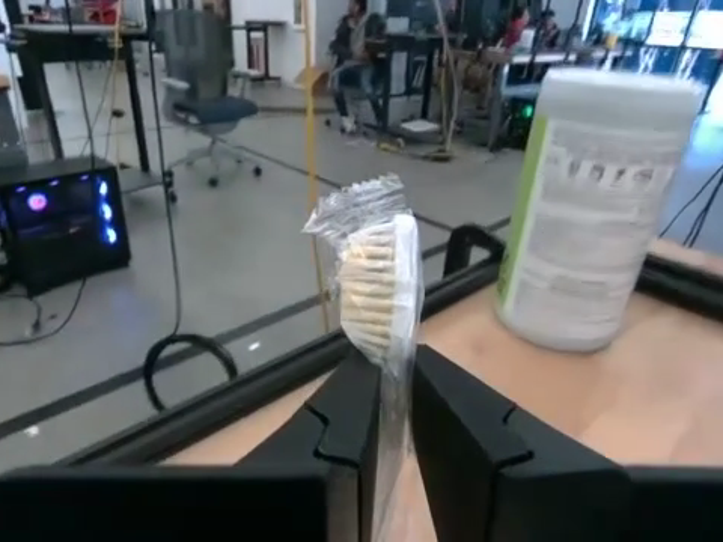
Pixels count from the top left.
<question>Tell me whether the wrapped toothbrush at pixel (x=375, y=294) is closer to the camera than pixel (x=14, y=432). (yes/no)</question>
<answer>Yes.</answer>
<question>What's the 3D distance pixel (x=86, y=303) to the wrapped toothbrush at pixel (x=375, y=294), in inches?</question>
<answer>Straight line: 84.3 inches.</answer>
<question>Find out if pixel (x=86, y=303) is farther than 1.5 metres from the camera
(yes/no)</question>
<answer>Yes.</answer>
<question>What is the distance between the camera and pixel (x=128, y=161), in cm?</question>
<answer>Approximately 316.8 centimetres.</answer>
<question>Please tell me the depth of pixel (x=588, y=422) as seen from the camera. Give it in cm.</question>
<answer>I'd say 33.7 centimetres.</answer>
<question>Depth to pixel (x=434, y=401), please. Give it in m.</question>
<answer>Around 0.083 metres.</answer>
